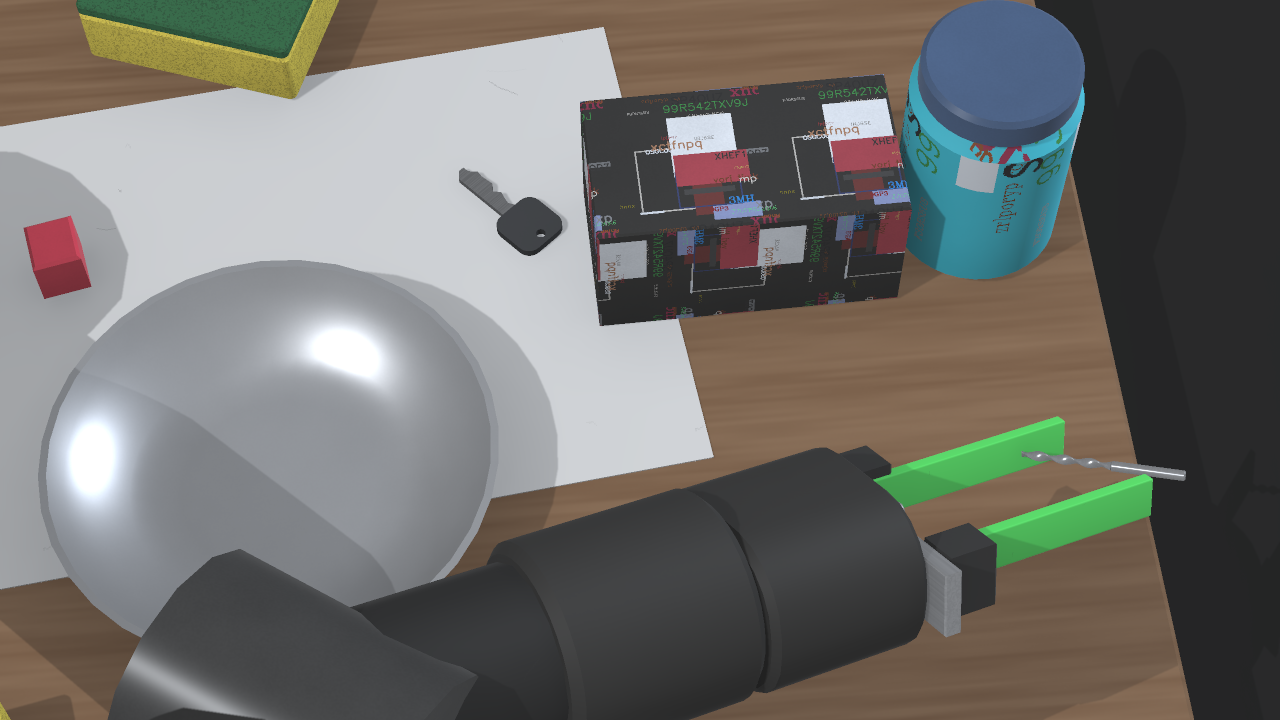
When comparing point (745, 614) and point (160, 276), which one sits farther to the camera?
point (160, 276)

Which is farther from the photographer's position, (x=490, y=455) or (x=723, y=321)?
(x=723, y=321)

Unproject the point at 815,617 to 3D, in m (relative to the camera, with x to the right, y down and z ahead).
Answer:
(0.051, 0.075, 0.685)

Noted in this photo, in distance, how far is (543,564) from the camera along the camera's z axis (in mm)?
668

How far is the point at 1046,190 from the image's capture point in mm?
923

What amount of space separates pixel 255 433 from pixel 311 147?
0.466 feet

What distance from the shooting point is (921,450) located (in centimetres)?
93.0

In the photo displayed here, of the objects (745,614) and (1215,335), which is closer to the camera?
(745,614)

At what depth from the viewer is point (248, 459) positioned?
0.923 metres

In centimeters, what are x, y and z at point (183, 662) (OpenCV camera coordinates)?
(-12.2, 8.1, 63.0)

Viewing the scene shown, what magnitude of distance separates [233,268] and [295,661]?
1.101 feet

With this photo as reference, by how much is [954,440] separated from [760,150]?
0.137 m

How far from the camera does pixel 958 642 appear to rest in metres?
0.887

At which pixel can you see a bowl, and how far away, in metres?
[269,439], 0.928 metres

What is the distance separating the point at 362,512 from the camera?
2.990 ft

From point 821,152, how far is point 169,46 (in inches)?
11.37

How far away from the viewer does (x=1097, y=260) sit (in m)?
1.144

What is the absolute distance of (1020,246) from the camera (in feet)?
3.116
